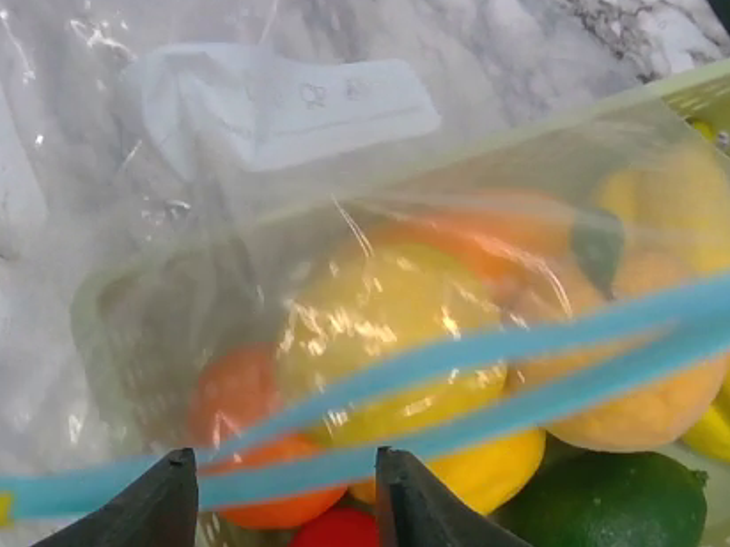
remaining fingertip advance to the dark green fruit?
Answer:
Roughly 5.1 cm
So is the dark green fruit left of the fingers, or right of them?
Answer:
Right
